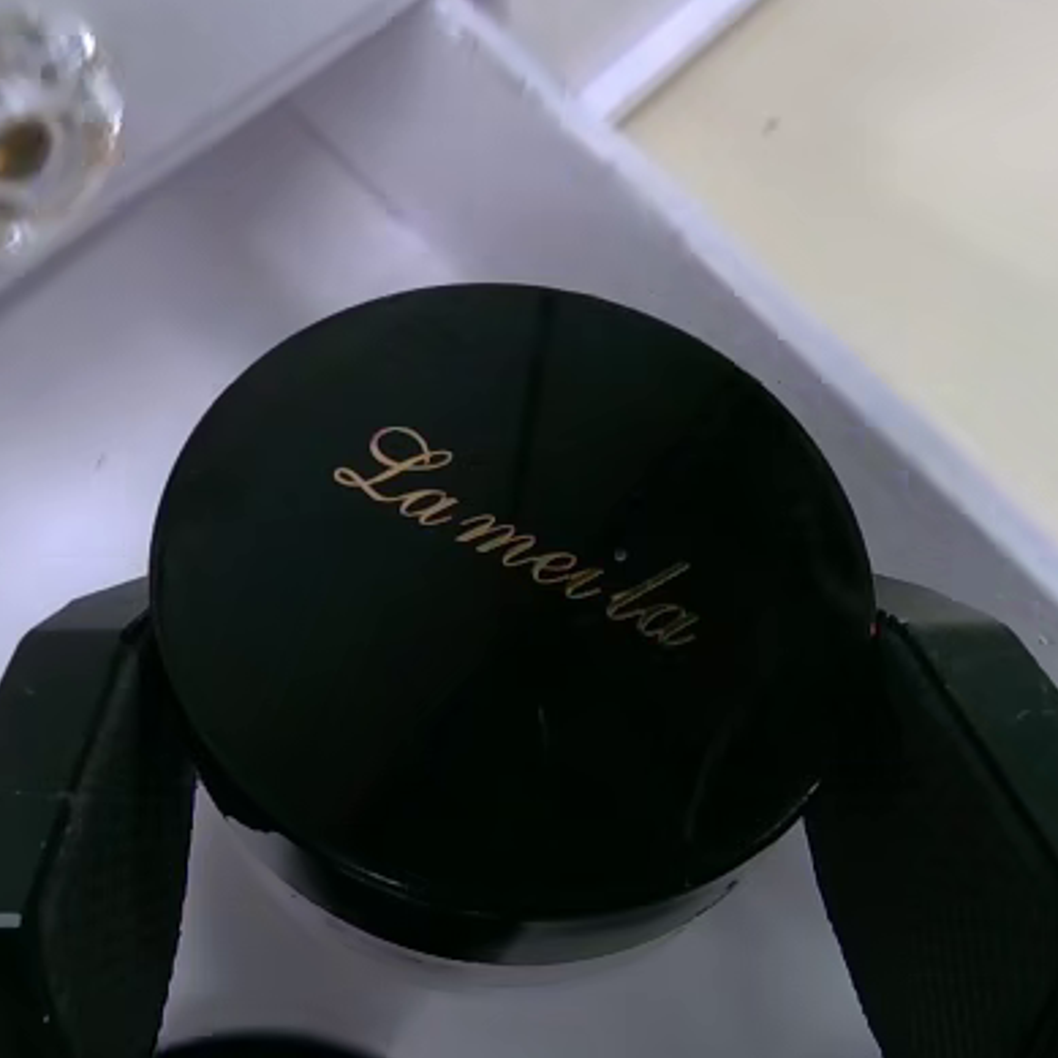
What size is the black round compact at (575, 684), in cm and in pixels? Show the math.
Real size ≈ 5.1 cm
Opposite edges: (255, 364), (749, 858)
Apparent size = √((749 - 255)² + (858 - 364)²) = 699 px
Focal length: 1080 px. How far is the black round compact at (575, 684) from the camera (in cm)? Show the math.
Distance = focal length · real size / apparent size = 1080 · 5.1 / 699 = 7.9 cm
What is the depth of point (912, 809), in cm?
7.1
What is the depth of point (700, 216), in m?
0.113
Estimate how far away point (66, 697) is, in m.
0.072
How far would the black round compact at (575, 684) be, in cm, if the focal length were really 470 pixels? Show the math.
Distance = focal length · real size / apparent size = 470 · 5.1 / 699 = 3.4 cm
